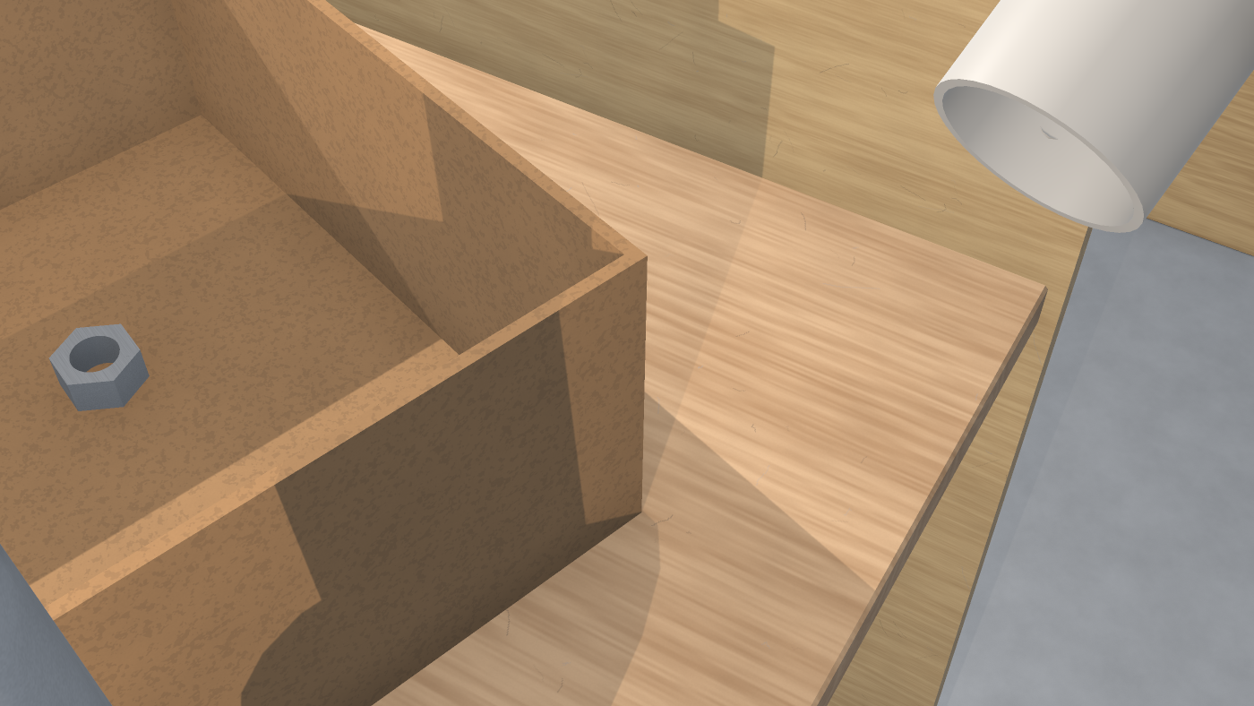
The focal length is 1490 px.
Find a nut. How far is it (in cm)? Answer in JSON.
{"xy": [92, 354], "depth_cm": 75.7}
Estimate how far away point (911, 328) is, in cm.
78.8
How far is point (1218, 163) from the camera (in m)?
1.845
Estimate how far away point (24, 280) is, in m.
0.804
